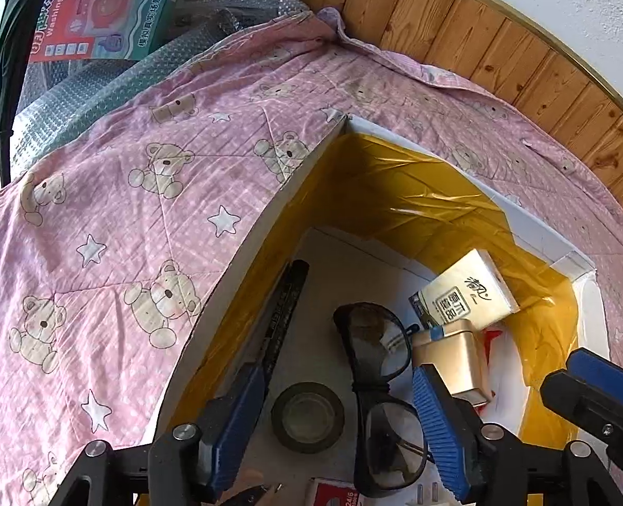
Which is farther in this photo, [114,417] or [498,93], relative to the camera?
[498,93]

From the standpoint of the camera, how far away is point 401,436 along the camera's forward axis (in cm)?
18.7

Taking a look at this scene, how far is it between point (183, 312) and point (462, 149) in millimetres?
407

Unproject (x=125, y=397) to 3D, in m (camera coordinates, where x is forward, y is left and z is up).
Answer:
(0.178, 0.133, -0.096)

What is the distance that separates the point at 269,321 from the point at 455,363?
136mm

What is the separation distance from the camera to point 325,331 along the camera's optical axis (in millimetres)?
231

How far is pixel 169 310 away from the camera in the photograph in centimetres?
22.0

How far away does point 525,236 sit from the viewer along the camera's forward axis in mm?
189

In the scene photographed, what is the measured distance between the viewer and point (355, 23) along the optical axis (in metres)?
0.496

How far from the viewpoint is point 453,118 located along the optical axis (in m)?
0.439

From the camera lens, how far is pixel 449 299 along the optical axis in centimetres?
21.8

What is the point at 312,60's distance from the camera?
1.449 ft

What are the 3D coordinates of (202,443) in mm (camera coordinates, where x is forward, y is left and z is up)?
(68, 29, -47)

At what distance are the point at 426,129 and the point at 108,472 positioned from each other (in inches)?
18.20

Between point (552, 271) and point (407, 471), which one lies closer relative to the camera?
point (407, 471)

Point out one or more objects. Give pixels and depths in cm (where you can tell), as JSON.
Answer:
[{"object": "black marker", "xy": [281, 320], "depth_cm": 22.3}, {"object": "pink cloth", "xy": [103, 226], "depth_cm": 23.9}, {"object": "tissue pack", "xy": [467, 298], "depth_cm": 20.9}, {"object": "green tape roll", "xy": [309, 418], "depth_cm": 19.4}, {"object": "gold tin", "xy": [456, 366], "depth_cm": 19.3}, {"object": "white cardboard box", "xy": [287, 205]}]

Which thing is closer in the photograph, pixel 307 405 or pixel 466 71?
pixel 307 405

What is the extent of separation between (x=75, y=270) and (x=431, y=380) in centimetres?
26.9
